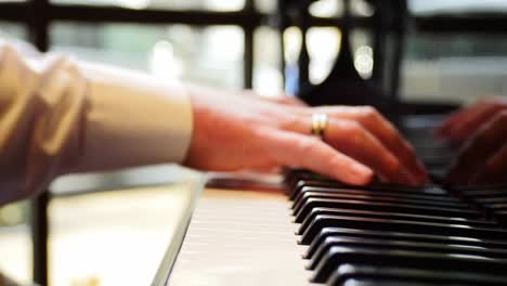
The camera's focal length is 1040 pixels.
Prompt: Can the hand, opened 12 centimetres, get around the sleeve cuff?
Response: Yes.

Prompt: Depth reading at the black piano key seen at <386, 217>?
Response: 48.8 centimetres.

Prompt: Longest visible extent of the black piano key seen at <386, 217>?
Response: 9.4 centimetres.

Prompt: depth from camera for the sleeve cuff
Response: 61.1 centimetres.

